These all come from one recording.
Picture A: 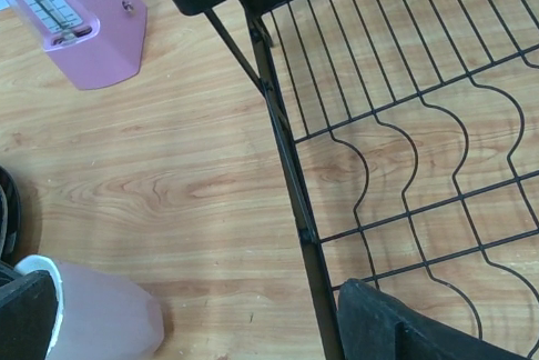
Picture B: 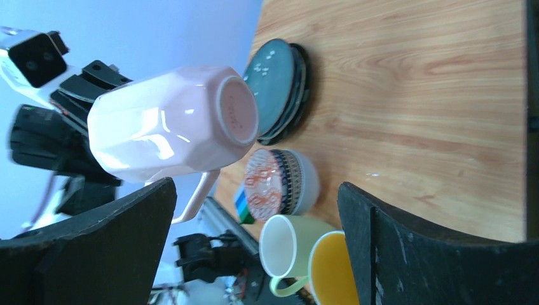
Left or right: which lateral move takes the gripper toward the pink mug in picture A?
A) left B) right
A)
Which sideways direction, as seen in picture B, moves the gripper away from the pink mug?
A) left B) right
B)
